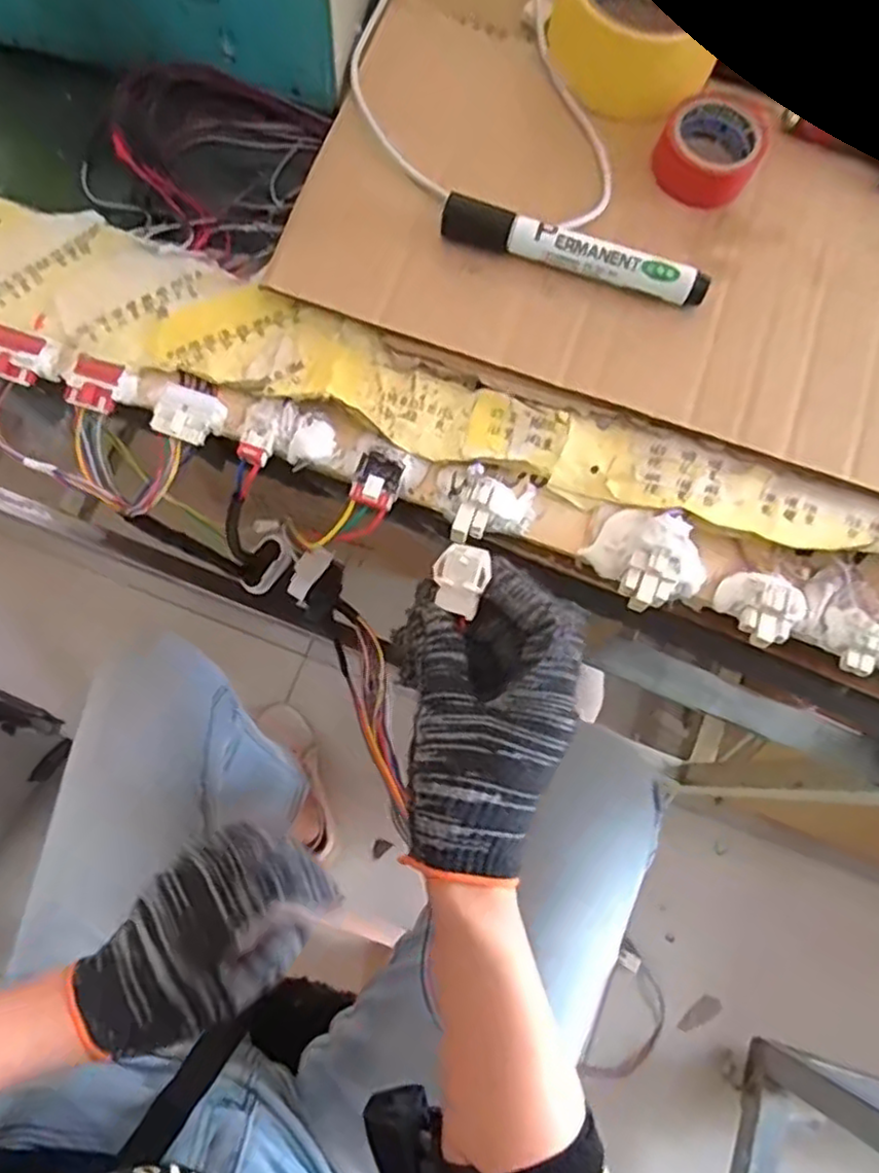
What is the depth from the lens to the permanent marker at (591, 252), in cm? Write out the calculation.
Opposite edges: (442, 214), (707, 292)
Physical span across the view ≈ 13.3 cm
Span in the image = √((707 - 442)² + (292 - 214)²) = 276 px
Focal length ≈ 710 px
Depth = focal length × physical span / span in the image = 710 × 13.3 / 276 = 34.2 cm
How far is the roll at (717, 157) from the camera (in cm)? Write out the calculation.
Opposite edges: (736, 97), (682, 204)
Physical span across the view ≈ 6.0 cm
Span in the image = √((736 - 682)² + (204 - 97)²) = 120 px
Depth = focal length × physical span / span in the image = 710 × 6.0 / 120 = 35.5 cm
